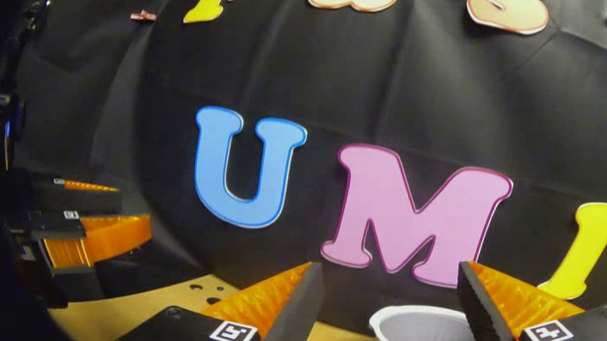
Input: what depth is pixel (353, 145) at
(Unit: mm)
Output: Around 532 millimetres
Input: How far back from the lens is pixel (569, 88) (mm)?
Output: Around 317 millimetres
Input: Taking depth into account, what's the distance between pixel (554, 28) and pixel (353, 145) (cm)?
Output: Around 53.9 centimetres
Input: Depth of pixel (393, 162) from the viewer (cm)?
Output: Around 49.2 centimetres
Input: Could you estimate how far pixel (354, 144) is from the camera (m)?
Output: Around 0.532 metres
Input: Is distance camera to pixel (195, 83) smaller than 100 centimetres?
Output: Yes
